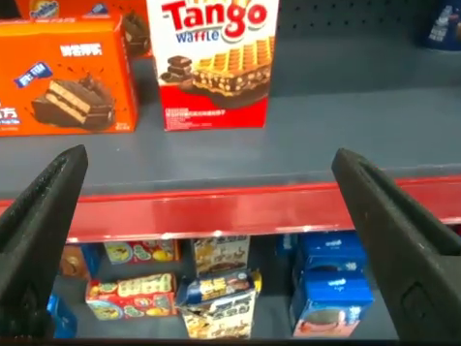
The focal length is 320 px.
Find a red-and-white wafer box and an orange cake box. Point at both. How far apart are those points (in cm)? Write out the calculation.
Red-and-white wafer box: at (214, 60), depth ≈ 25.9 cm
Orange cake box: at (31, 75), depth ≈ 26.9 cm
Offset in the image plane ≈ 15.4 cm
Depth offset = 26.9 - 25.9 = 1.0 cm
Total distance = sqrt(offset in the image plane^2 + depth offset^2) = sqrt(15.4^2 + 1.0^2) = 15.4 cm
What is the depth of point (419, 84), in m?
0.35
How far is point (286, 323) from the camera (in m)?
0.55
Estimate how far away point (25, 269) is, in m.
0.08
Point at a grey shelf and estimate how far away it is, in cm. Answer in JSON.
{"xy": [311, 142], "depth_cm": 28.5}
